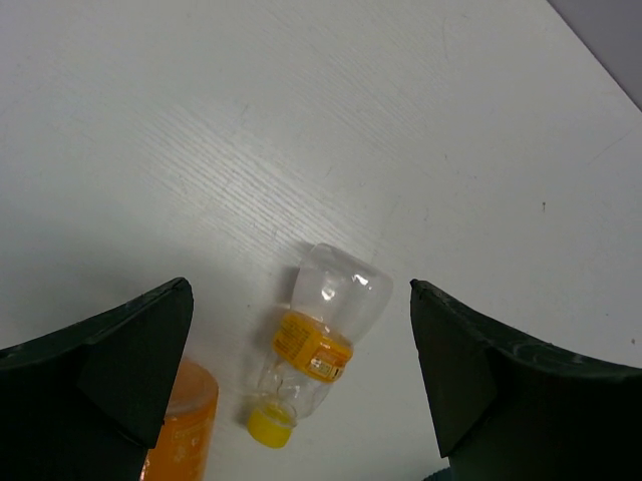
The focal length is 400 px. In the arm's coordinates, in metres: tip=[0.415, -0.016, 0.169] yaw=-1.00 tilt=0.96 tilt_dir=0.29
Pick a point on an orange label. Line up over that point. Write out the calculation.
Orange label: at (317, 351)
Where the gripper would land: (231, 270)
Error right in the picture ≈ 0.048 m
Error up in the picture ≈ -0.051 m
Picture right, in the arm's axes = (cos(yaw), sin(yaw)) = (cos(-1.00), sin(-1.00)) = (0.540, -0.841)
Picture up, in the arm's axes = (-sin(yaw), cos(yaw)) = (0.841, 0.540)
Move = error right × picture right + error up × picture up = 0.048 × (0.540, -0.841) + (-0.051) × (0.841, 0.540) = (-0.017, -0.068) m
Goal = tip + move = (0.415, -0.016) + (-0.017, -0.068) = (0.398, -0.084) m
Length of the move = √((-0.017)² + (-0.068)²) = 0.070 m
Lined up to begin with (within 0.02 m)? 0.070 ≥ 0.02, so no
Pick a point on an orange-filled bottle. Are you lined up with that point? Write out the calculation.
Orange-filled bottle: at (177, 458)
Where the gripper would land: (231, 270)
Error right in the picture ≈ -0.040 m
Error up in the picture ≈ -0.101 m
Picture right, in the arm's axes = (cos(yaw), sin(yaw)) = (cos(-1.00), sin(-1.00)) = (0.540, -0.841)
Picture up, in the arm's axes = (-sin(yaw), cos(yaw)) = (0.841, 0.540)
Move = error right × picture right + error up × picture up = -0.040 × (0.540, -0.841) + (-0.101) × (0.841, 0.540) = (-0.107, -0.021) m
Goal = tip + move = (0.415, -0.016) + (-0.107, -0.021) = (0.308, -0.037) m
Length of the move = √((-0.107)² + (-0.021)²) = 0.109 m
Lined up (within 0.02 m)? 0.109 ≥ 0.02, so no
